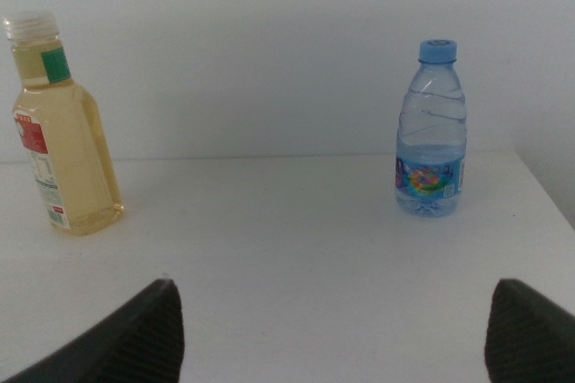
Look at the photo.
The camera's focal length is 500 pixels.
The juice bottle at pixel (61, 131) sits 45.0 cm from the camera.
